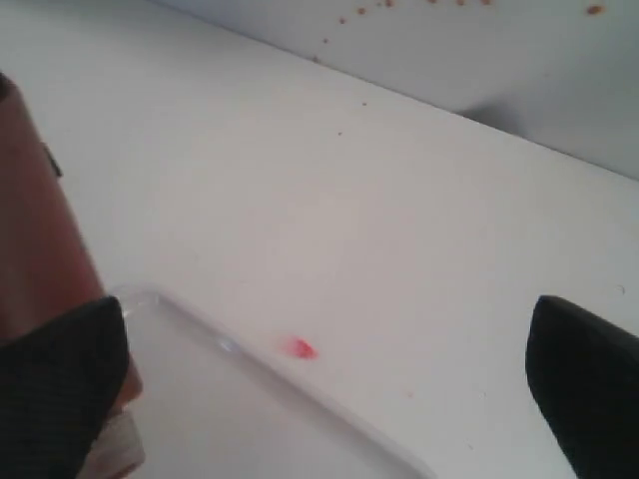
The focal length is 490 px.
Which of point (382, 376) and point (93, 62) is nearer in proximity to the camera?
point (382, 376)

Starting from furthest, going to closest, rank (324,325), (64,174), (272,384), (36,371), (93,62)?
(93,62), (64,174), (324,325), (272,384), (36,371)

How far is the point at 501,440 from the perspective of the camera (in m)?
0.322

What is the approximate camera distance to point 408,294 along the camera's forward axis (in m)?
0.378

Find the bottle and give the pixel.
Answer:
(40, 230)

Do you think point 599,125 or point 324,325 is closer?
point 324,325

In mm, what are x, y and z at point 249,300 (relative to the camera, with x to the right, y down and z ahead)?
(-52, 60, 364)

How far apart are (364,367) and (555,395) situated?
9.55 inches

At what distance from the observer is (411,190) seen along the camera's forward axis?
44.1cm

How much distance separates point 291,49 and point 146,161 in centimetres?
19.9

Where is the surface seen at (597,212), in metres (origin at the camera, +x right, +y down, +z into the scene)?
(0.248, -0.007, 0.443)

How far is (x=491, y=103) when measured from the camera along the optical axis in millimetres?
472

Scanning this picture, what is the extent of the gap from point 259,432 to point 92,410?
0.743ft

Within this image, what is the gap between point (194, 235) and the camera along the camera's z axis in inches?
15.53

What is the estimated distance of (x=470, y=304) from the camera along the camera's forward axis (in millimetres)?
378

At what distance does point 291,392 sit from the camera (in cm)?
32.6

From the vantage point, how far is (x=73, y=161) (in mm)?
430

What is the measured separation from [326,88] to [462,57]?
0.460 ft
